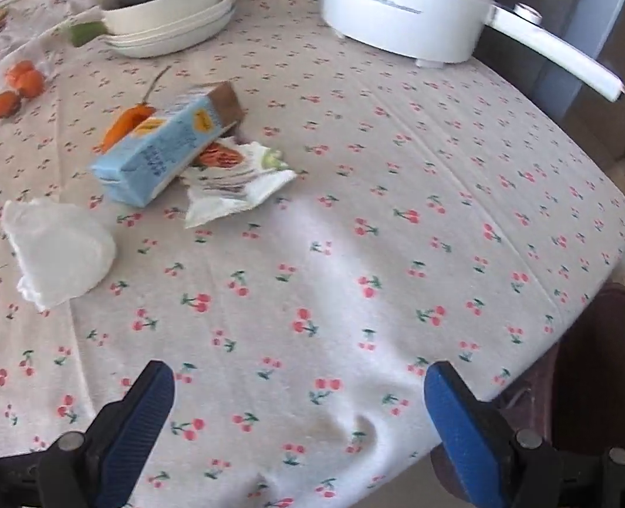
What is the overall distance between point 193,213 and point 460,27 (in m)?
0.369

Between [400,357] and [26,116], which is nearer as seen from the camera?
[400,357]

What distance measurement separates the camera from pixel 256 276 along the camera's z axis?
21.9 cm

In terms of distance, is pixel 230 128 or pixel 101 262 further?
pixel 230 128

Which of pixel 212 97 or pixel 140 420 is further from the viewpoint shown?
pixel 212 97

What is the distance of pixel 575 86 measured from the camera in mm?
401

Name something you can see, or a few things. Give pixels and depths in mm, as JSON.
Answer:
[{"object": "bench", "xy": [372, 229], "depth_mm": 230}]

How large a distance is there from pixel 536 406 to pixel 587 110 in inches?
21.33

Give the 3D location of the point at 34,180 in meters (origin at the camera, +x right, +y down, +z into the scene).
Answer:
(-0.242, -0.069, 0.243)

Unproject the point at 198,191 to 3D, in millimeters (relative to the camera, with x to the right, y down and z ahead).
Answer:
(-74, -41, 225)

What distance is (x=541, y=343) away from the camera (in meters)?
0.197

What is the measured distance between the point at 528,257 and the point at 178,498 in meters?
0.271

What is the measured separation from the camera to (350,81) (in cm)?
33.8

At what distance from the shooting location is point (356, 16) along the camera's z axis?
0.355 m

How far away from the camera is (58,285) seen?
0.569 feet

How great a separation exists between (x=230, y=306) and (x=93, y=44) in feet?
1.435

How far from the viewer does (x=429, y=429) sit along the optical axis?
172mm

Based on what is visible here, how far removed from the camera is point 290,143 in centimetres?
27.1
